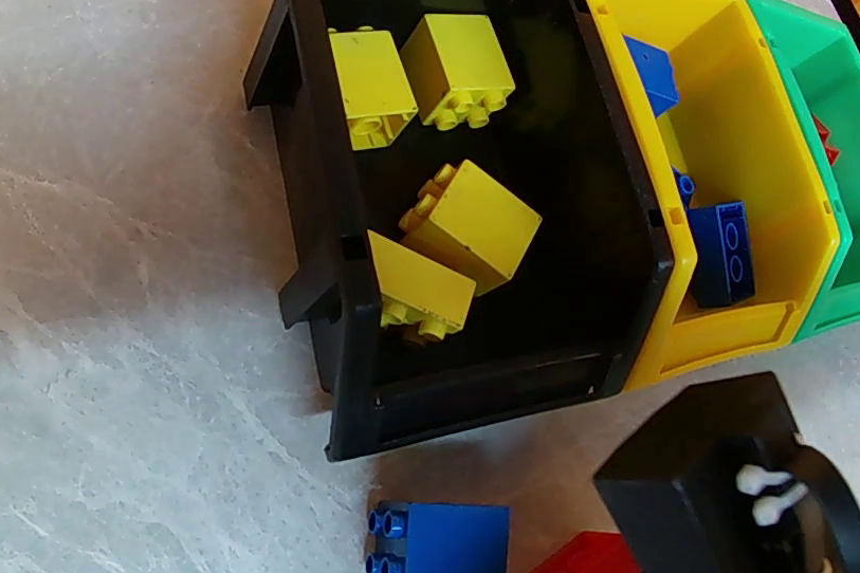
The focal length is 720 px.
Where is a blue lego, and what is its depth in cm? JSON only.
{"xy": [430, 547], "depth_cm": 22.7}
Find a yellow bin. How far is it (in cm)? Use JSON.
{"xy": [730, 133], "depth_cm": 31.6}
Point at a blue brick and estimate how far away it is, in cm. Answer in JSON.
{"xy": [655, 66], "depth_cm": 31.6}
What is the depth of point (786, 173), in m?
0.287
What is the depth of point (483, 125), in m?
0.300
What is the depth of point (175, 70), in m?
0.272
